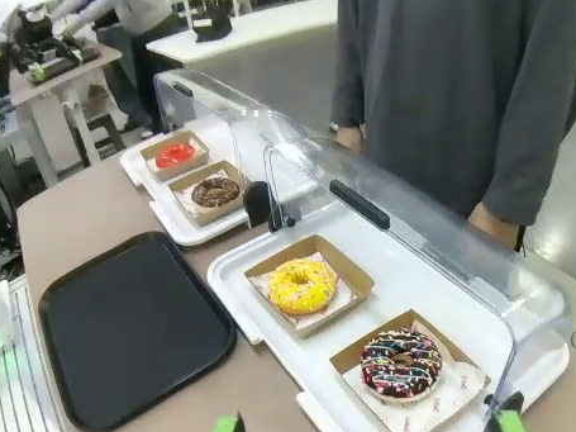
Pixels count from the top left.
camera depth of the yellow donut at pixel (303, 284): 626 mm
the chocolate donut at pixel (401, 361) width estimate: 89 mm
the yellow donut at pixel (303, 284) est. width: 90 mm
